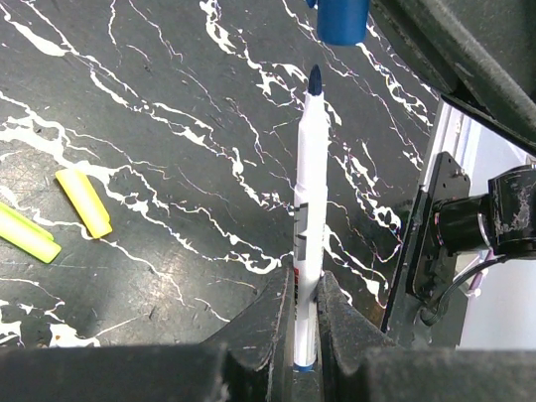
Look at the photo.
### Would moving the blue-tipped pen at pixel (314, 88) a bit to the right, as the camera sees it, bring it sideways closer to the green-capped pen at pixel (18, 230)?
No.

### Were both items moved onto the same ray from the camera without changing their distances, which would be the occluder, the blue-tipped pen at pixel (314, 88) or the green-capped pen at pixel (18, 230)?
The blue-tipped pen.

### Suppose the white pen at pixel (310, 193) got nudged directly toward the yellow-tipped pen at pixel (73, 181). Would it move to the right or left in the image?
Left.

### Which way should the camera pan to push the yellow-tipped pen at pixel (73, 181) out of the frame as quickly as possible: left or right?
Right.

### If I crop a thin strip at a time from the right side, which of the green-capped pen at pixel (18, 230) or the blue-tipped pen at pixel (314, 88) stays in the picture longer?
The green-capped pen.

